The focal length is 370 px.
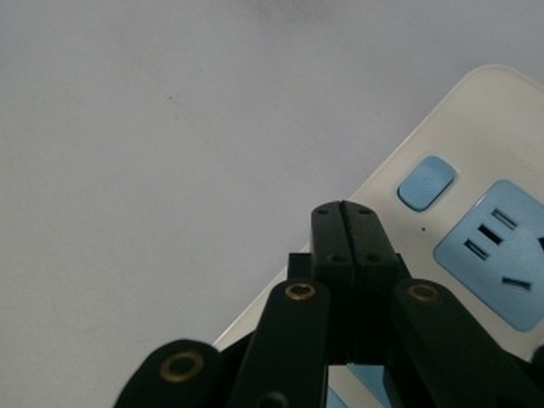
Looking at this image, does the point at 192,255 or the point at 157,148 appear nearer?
the point at 192,255

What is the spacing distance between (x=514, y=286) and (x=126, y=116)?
0.613 feet

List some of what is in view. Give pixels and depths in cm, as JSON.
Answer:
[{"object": "blue socket", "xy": [515, 252], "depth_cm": 10.3}, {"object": "blue switch", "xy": [427, 181], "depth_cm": 11.5}]

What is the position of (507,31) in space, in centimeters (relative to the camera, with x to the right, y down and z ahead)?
(9.5, -7.0, 14.1)

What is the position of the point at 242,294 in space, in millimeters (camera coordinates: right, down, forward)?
(-12, 37, 152)

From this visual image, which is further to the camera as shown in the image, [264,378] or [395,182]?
[395,182]

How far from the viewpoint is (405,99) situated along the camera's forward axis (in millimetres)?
149

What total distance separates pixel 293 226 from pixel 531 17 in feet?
0.419

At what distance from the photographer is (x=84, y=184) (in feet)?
0.639

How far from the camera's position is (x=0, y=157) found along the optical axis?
0.220 meters

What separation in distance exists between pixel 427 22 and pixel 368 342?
140 mm

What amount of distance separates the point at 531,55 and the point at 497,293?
9.8 cm

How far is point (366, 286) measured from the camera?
0.245 ft

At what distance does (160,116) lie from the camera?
18.9 cm

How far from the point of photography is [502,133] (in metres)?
0.113

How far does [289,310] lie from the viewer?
2.60 inches

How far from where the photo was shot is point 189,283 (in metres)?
0.162

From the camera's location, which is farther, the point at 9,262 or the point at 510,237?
the point at 9,262
